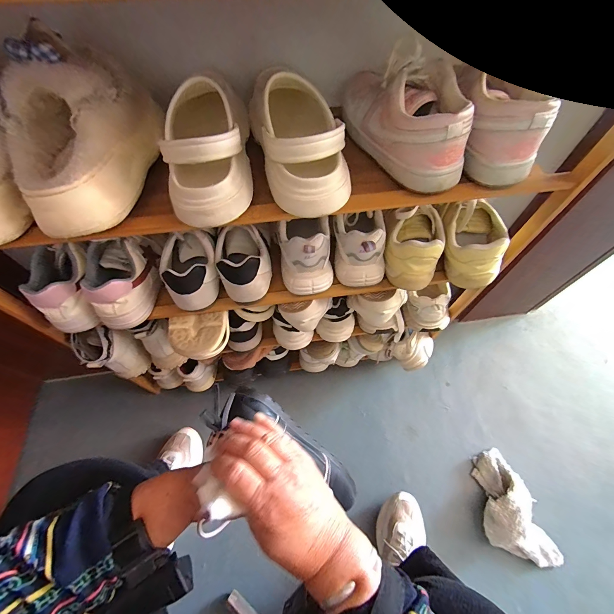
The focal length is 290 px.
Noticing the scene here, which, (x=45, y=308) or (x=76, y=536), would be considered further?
(x=45, y=308)

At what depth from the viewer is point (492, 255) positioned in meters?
0.426

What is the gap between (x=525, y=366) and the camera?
0.862 meters

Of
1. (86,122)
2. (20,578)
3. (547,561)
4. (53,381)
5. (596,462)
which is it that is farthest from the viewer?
(53,381)

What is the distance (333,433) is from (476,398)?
0.424 m

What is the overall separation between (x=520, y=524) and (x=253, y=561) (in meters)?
0.584

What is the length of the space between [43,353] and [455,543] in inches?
45.86

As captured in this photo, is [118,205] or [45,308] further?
[45,308]

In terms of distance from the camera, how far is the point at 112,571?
25.3 cm

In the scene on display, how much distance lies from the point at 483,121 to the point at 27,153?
48.3 centimetres

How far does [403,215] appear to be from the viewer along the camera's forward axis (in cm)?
46.1

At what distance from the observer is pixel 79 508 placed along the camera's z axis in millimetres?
272

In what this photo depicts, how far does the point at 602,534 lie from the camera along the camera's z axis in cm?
66.2

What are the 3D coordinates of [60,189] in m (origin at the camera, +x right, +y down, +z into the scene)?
(-0.234, -0.112, 0.276)

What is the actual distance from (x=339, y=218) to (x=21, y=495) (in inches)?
21.43

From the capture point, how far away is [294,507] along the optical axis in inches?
9.59

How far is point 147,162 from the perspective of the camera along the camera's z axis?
0.359 meters

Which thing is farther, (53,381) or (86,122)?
(53,381)

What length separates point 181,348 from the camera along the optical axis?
18.59 inches

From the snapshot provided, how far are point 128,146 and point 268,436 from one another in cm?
35.5

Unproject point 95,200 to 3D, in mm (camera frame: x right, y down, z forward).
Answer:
(-212, -107, 290)

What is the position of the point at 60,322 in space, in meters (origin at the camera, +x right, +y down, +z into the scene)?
(-0.376, 0.024, 0.441)

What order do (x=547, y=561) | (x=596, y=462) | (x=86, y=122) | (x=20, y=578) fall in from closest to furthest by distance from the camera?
(x=20, y=578) → (x=86, y=122) → (x=547, y=561) → (x=596, y=462)
